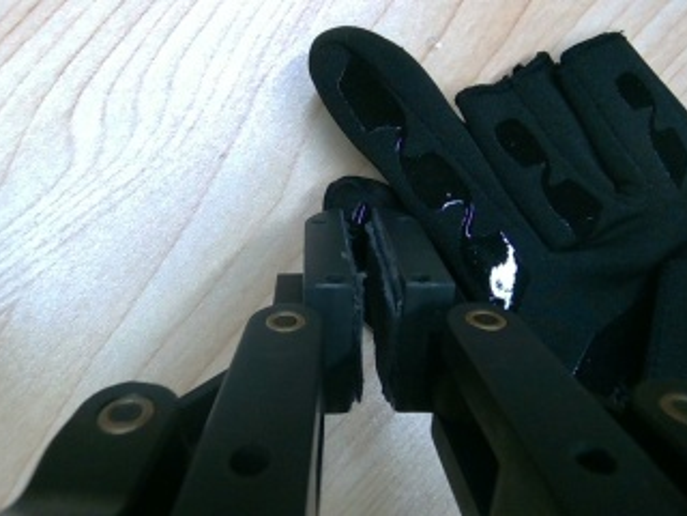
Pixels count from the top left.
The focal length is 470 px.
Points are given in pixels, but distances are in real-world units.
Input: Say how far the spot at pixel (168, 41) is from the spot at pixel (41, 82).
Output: approx. 32 mm
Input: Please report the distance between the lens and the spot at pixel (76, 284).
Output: approx. 107 mm
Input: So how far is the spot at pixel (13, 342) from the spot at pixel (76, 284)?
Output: approx. 19 mm
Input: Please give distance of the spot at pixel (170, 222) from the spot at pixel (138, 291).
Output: approx. 18 mm
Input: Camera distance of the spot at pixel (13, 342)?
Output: approx. 104 mm
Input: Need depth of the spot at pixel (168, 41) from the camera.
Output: approx. 115 mm
